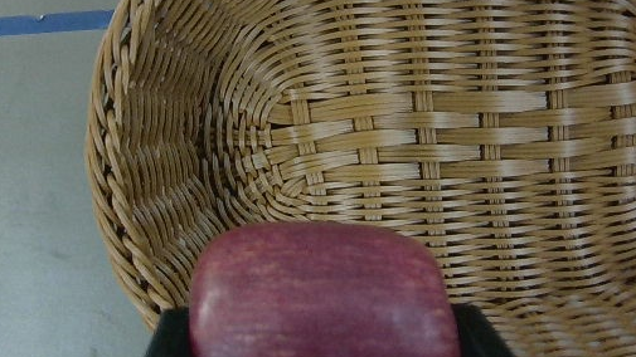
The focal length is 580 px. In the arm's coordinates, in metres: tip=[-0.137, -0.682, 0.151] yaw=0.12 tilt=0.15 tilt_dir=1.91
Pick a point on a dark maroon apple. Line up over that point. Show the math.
Dark maroon apple: at (321, 323)
Going straight down, the gripper lands at: (320, 337)
Gap right in the picture ≈ -0.001 m
Gap up in the picture ≈ 0.011 m
Picture right, in the arm's axes = (cos(yaw), sin(yaw)) = (cos(0.12), sin(0.12)) = (0.993, 0.120)
Picture up, in the arm's axes = (-sin(yaw), cos(yaw)) = (-0.120, 0.993)
Move = gap right × picture right + gap up × picture up = -0.001 × (0.993, 0.120) + 0.011 × (-0.120, 0.993) = (-0.002, 0.011) m
New position = tip + move = (-0.137, -0.682) + (-0.002, 0.011) = (-0.139, -0.671) m
Length of the move = √((-0.002)² + 0.011²) = 0.011 m
Lined up already (within 0.02 m)? 0.011 < 0.02, so yes
